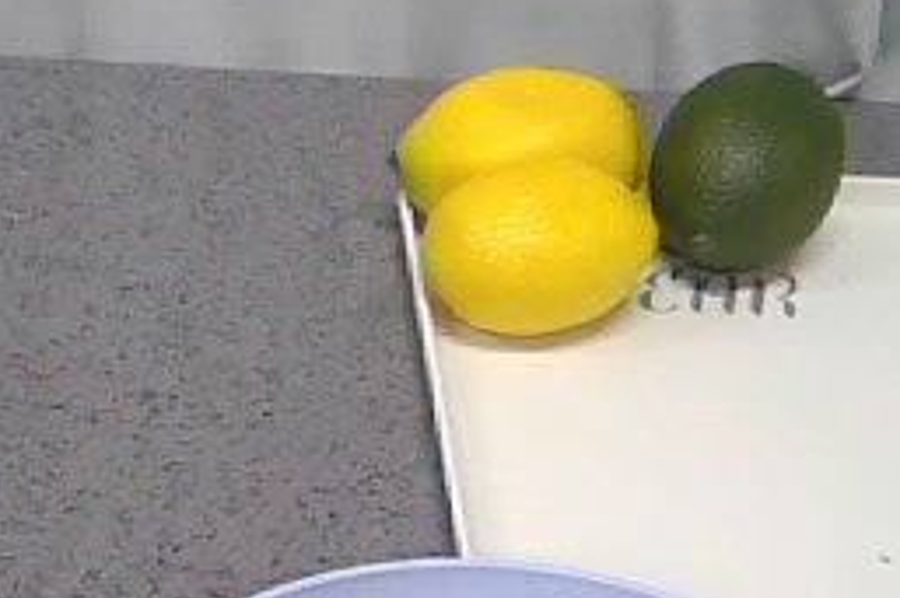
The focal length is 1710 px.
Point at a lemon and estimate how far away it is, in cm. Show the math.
Location: (537, 246)
Opposite edges: (421, 246), (656, 246)
Span in pixels = 656 - 421 = 235 px
Physical span ~ 7.8 cm
Distance from the camera = focal length * physical span / span in pixels = 1710 * 7.8 / 235 = 56.8 cm
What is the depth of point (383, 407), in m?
0.554
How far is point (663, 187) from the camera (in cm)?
60.9
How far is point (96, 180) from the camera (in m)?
0.659
